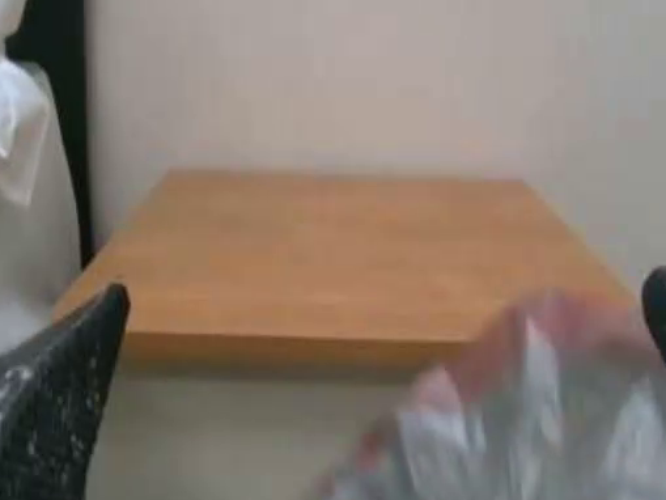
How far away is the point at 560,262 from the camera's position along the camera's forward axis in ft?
1.653

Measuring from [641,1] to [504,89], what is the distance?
0.162 meters

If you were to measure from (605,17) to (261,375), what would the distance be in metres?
0.503

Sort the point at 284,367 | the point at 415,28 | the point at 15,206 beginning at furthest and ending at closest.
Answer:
the point at 415,28
the point at 15,206
the point at 284,367

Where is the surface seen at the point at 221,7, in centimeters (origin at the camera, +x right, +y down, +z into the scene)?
(-11.8, -19.4, 67.7)

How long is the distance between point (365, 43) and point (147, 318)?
377 mm

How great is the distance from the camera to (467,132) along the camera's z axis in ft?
2.347

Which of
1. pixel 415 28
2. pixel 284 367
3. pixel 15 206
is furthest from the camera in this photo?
pixel 415 28

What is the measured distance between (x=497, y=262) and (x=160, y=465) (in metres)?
0.276

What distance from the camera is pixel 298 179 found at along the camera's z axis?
67.9cm

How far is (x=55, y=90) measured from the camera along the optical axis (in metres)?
0.659

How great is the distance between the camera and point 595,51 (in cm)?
69.6

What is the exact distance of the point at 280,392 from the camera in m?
0.423

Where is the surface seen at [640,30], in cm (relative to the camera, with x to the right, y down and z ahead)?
(33.8, -18.0, 69.1)

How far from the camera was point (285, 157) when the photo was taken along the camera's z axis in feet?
2.346

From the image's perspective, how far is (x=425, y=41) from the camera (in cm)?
68.9

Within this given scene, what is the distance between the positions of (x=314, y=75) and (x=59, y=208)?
28.2 centimetres

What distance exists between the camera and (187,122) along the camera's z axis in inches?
27.86

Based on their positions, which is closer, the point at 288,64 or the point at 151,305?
the point at 151,305

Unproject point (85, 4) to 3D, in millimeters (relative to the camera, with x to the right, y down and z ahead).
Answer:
(-264, -197, 677)

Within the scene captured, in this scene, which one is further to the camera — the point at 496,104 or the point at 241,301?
the point at 496,104

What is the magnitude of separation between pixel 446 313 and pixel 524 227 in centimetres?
17.3

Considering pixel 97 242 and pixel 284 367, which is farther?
pixel 97 242
